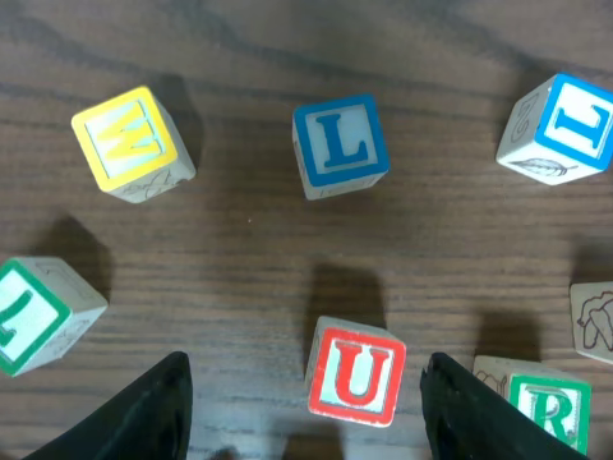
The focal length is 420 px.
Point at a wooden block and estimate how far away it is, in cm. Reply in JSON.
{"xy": [563, 128], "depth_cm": 15.4}
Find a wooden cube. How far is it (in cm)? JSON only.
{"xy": [340, 146], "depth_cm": 15.0}
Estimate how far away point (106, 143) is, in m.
0.146
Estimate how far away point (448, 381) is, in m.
0.077
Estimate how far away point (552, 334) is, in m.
0.178
